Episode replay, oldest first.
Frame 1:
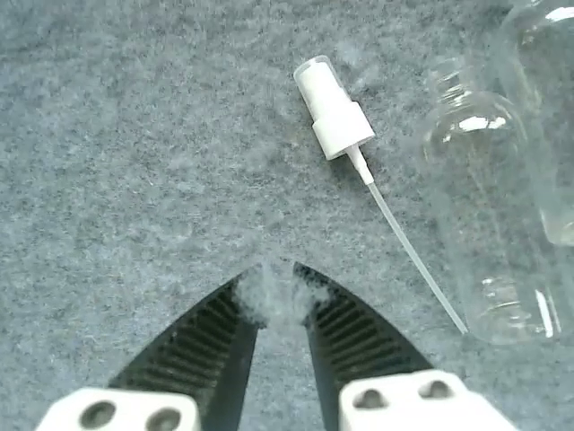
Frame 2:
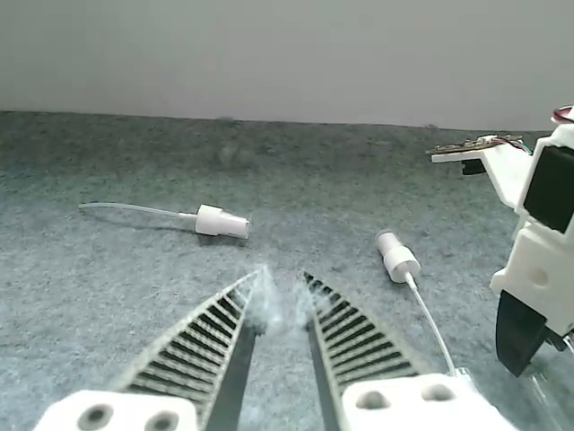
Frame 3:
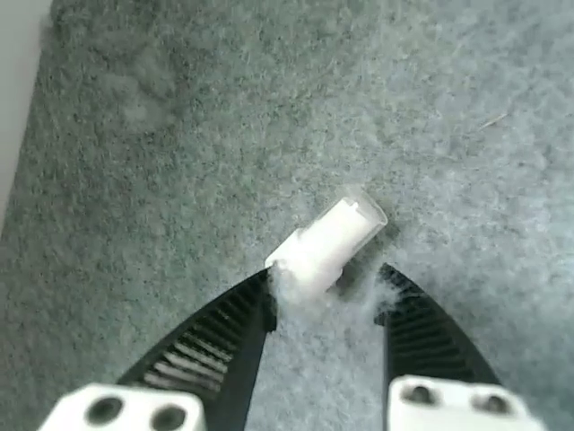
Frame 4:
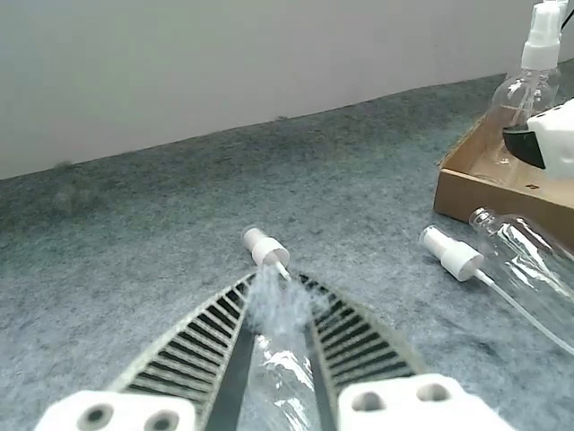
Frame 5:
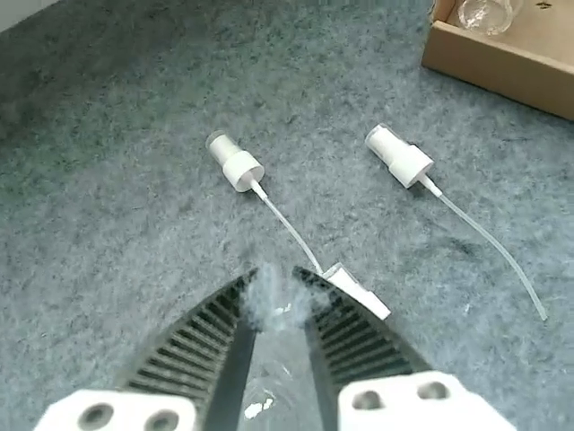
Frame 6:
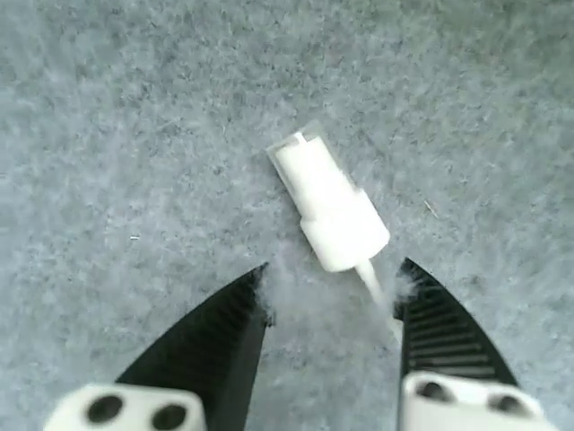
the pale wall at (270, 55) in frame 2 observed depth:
43.4 cm
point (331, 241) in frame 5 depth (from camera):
25.8 cm
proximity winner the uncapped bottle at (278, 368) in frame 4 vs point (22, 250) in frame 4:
the uncapped bottle at (278, 368) in frame 4
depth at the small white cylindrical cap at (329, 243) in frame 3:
13.2 cm
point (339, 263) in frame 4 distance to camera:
29.5 cm
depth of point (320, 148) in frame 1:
19.1 cm
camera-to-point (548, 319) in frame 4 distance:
24.8 cm
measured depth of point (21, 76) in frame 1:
20.3 cm
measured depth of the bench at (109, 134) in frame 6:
12.1 cm
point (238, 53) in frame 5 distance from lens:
31.0 cm
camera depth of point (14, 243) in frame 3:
24.4 cm
